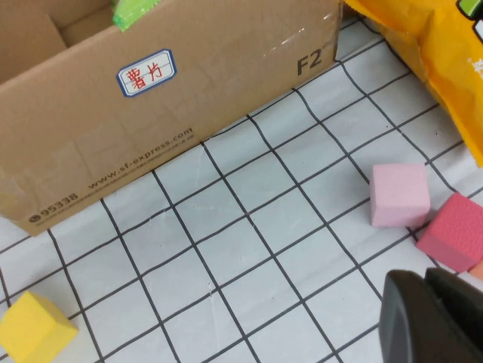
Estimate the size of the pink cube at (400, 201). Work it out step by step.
Real span: about 4.8 cm
Edges: (400, 163), (400, 227)
Span in pixels = 227 - 163 = 64 px
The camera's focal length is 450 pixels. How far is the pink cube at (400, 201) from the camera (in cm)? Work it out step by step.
Depth = focal length * real span / span in pixels = 450 * 4.8 / 64 = 33.8 cm
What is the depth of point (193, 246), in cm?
36.7
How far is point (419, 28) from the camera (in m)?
0.362
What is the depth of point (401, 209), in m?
0.326
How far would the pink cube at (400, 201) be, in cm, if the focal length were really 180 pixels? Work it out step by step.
Depth = focal length * real span / span in pixels = 180 * 4.8 / 64 = 13.5 cm
